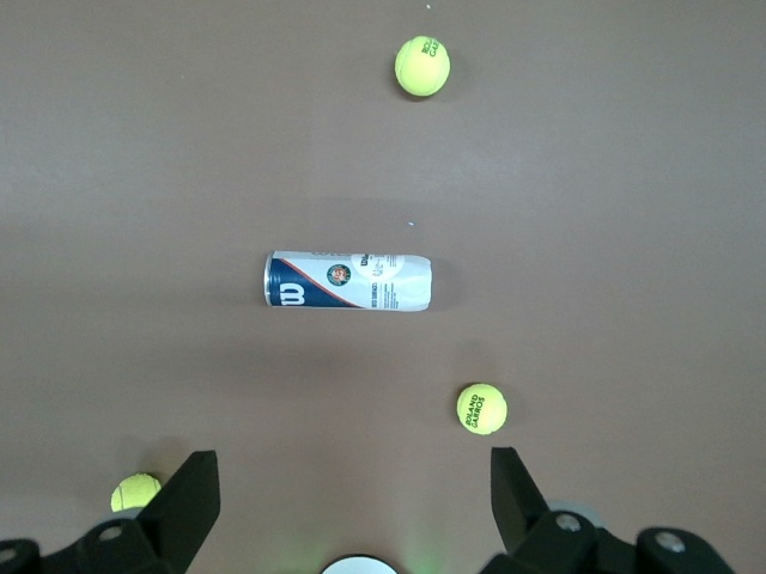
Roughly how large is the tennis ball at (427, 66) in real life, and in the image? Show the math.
True span ≈ 6.6 cm
Edge pixels: (395, 66), (449, 66)
Apparent span = 449 - 395 = 54 px
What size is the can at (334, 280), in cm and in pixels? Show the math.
True span ≈ 20.8 cm
Edge pixels: (264, 278), (429, 284)
Apparent span = √((429 - 264)² + (284 - 278)²) = 165 px
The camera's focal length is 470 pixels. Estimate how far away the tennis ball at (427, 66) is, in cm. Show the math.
Depth = focal length · true span / apparent span = 470 · 6.6 / 54 = 57.4 cm
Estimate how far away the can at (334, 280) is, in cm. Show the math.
Depth = focal length · true span / apparent span = 470 · 20.8 / 165 = 59.2 cm
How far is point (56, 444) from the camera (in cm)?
70.1
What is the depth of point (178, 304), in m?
0.666
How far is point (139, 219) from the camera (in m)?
0.649
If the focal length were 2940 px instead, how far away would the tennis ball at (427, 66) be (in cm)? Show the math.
Depth = focal length · true span / apparent span = 2940 · 6.6 / 54 = 359.3 cm
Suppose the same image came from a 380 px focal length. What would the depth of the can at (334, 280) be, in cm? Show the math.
Depth = focal length · true span / apparent span = 380 · 20.8 / 165 = 47.9 cm
